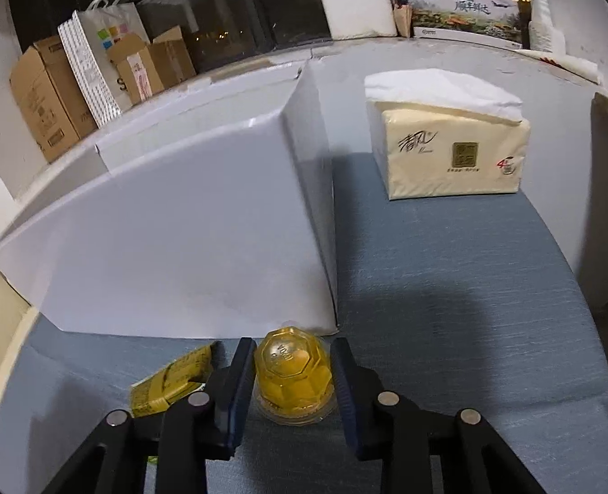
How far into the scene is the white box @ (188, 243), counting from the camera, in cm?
10.2 centimetres
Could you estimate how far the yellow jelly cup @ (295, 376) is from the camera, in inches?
4.2 inches
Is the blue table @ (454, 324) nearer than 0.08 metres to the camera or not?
nope
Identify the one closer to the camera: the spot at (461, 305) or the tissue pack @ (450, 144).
the spot at (461, 305)
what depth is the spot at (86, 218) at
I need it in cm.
9.2 centimetres
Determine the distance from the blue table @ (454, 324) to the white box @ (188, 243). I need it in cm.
14.4 centimetres
